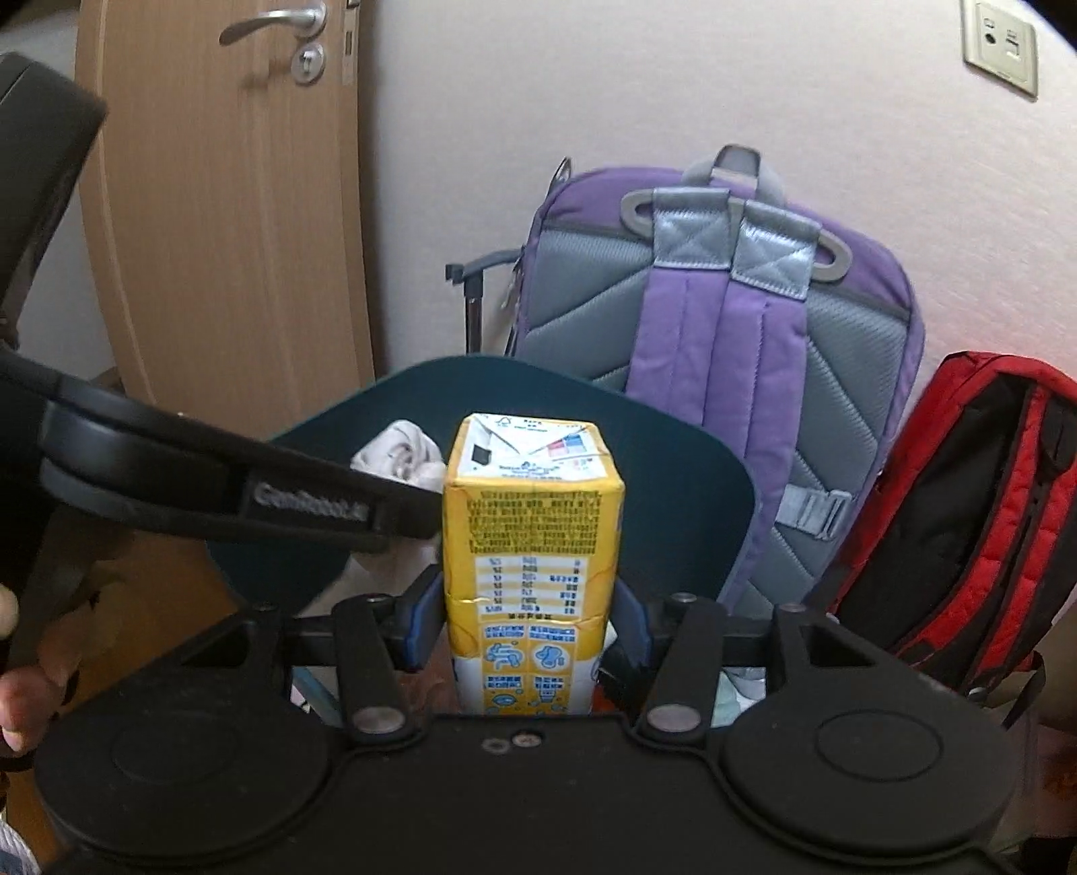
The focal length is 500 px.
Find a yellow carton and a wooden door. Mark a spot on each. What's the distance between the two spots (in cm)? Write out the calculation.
Yellow carton: at (531, 538), depth ≈ 10.0 cm
Wooden door: at (223, 201), depth ≈ 56.0 cm
Difference in the image plane ≈ 59.8 cm
Depth difference = 56.0 - 10.0 = 46.0 cm
Distance = sqrt(difference in the image plane^2 + depth difference^2) = sqrt(59.8^2 + 46.0^2) = 75.4 cm
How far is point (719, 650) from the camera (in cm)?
7.4
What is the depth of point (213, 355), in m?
0.74
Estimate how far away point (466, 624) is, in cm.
10.8
